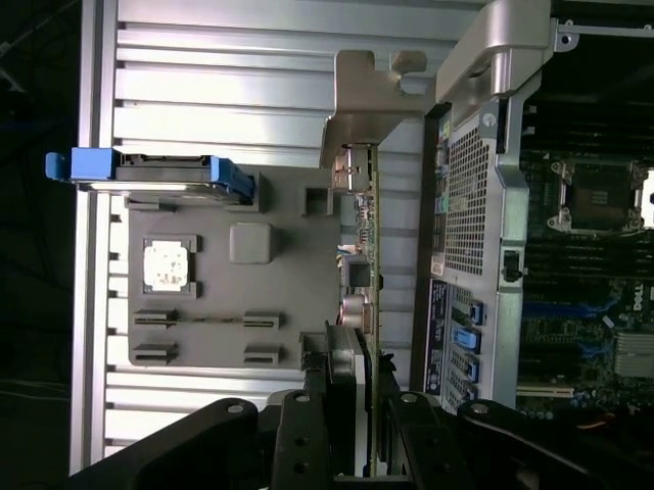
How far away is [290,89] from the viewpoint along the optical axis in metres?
0.41

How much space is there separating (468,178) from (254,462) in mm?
275

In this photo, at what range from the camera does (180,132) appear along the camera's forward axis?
1.368 feet

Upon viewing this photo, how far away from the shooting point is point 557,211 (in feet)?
1.31

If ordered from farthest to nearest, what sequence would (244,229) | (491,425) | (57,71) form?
1. (57,71)
2. (244,229)
3. (491,425)

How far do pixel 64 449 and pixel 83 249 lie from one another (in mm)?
1248

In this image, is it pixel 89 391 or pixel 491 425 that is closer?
pixel 491 425

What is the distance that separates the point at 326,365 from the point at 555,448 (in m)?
0.07

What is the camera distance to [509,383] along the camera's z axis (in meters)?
0.26

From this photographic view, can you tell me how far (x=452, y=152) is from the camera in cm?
36.0

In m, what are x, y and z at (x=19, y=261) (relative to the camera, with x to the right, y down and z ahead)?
(-0.970, 0.037, 1.261)

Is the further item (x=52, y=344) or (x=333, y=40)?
(x=52, y=344)

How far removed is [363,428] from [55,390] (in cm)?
151.2

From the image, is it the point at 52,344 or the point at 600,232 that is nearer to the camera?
the point at 600,232

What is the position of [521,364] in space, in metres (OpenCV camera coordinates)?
(0.200, 0.117, 0.408)

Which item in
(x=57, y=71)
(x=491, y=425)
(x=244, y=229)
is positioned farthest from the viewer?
(x=57, y=71)

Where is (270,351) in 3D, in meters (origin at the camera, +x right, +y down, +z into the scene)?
(-0.055, 0.101, 0.399)

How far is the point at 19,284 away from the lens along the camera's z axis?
126.5 centimetres

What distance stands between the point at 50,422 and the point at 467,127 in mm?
1549

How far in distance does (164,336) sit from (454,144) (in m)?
0.34

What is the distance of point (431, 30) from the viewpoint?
16.13 inches

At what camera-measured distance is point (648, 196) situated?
1.289ft

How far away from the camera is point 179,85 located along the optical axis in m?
0.41
